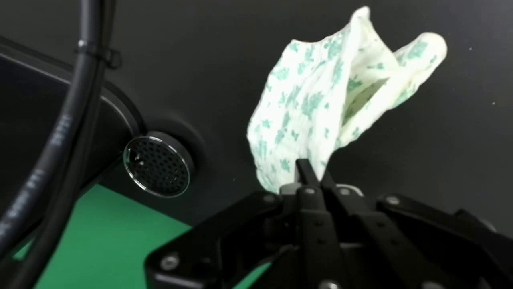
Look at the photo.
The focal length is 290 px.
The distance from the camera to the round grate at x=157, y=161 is 360 mm.
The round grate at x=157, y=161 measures 87 mm across.
